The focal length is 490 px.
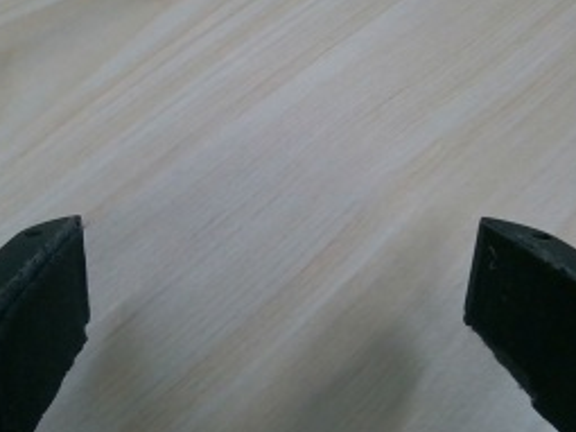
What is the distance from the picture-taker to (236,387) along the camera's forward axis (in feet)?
0.36

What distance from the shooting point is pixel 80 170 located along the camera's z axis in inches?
5.02

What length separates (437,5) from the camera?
6.74 inches

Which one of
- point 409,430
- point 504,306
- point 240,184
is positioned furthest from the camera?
point 240,184

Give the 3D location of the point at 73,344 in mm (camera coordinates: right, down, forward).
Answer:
(-38, 23, 84)

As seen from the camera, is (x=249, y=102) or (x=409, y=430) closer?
(x=409, y=430)

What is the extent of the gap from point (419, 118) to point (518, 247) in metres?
0.07

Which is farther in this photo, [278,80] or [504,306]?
[278,80]

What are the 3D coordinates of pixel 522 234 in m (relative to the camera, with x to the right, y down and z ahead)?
(0.040, 0.003, 0.089)

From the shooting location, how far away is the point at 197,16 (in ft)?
0.51

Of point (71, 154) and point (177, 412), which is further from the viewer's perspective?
point (71, 154)

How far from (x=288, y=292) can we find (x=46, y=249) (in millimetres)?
61

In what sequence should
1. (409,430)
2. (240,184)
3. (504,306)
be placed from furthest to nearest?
(240,184) > (409,430) > (504,306)

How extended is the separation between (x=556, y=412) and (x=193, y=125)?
0.11 meters

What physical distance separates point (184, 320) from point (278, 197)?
41mm

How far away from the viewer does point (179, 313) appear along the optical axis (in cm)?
11.5

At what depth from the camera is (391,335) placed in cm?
12.0

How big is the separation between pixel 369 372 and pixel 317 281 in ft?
0.08

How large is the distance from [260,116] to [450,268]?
66 mm

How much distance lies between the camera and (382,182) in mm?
138

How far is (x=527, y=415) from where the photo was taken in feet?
0.38

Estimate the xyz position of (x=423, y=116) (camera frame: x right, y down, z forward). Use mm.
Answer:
(39, -29, 150)

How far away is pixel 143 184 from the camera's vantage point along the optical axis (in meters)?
0.13
